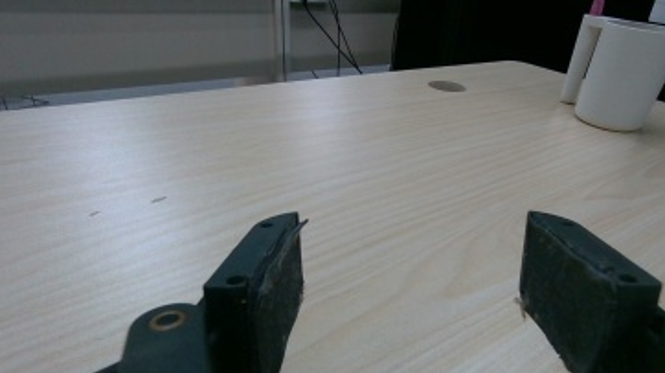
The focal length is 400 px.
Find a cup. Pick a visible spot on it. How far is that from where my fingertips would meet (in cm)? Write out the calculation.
Where the fingertips would meet: at (416, 238), depth ~ 11.4 cm
Cup: at (627, 50), depth ~ 37.0 cm
Forward = object depth - fingertip depth = 37.0 - 11.4 = 25.6 cm
Right of the fingertips ~ 22.0 cm
Down from the fingertips ~ -15.8 cm
Straight-line distance = sqrt(forward**2 + right**2 + down**2) = sqrt(25.6**2 + 22.0**2 + (-15.8)**2) = 37.3 cm
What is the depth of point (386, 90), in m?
0.470
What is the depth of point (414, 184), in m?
0.282
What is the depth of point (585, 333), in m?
0.075
